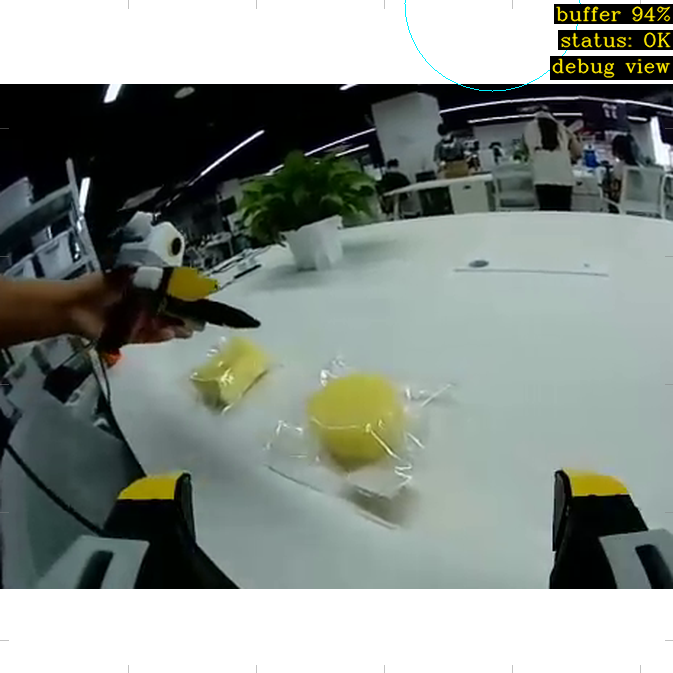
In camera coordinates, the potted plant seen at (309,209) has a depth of 0.738 metres.
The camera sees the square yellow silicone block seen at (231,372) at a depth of 0.375 metres.
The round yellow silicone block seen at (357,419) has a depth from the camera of 0.230 metres.
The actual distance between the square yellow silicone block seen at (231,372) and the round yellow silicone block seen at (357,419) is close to 0.210 metres.
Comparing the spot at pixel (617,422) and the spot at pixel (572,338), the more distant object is the spot at pixel (572,338).
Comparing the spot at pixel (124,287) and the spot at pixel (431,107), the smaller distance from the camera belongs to the spot at pixel (124,287).
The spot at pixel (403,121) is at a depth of 4.581 metres.
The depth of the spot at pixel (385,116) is 4.664 metres.
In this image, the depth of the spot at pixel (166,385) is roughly 0.505 metres.
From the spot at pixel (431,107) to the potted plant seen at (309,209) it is 5.687 metres.
